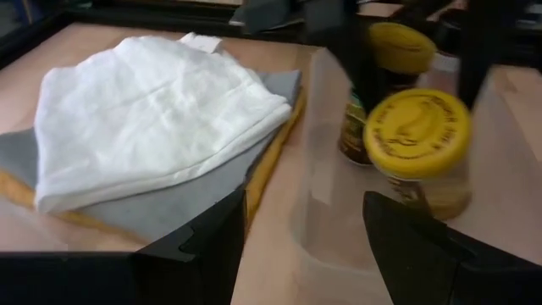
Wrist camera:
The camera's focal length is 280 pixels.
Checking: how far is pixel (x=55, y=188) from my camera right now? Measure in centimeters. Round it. 21 centimeters
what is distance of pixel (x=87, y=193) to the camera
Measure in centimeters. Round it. 21 centimeters
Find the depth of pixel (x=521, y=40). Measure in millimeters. 386 millimeters
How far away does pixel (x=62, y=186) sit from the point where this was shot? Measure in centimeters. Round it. 21 centimeters
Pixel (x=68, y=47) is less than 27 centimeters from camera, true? nope
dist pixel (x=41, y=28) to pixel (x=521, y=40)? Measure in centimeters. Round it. 70 centimeters
